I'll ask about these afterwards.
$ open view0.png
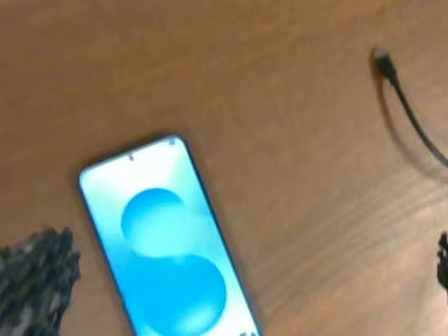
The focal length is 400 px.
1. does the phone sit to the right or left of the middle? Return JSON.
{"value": "left"}
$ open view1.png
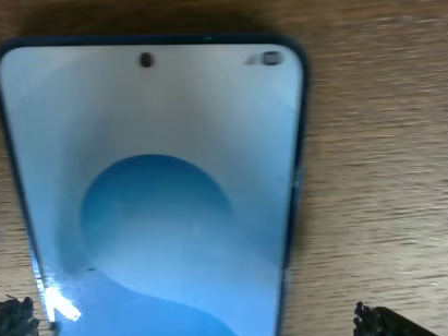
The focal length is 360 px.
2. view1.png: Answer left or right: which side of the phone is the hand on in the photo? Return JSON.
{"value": "right"}
